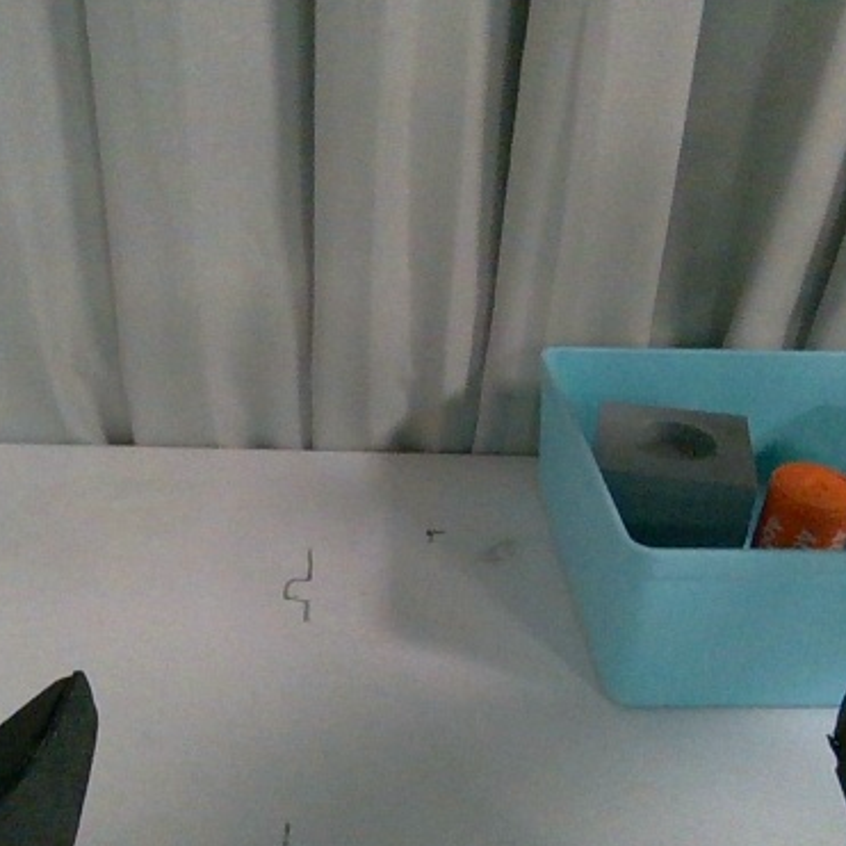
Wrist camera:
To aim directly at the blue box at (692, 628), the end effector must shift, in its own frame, down.
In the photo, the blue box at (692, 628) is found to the right of the gripper.
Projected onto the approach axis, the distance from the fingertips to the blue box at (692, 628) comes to 259 mm.
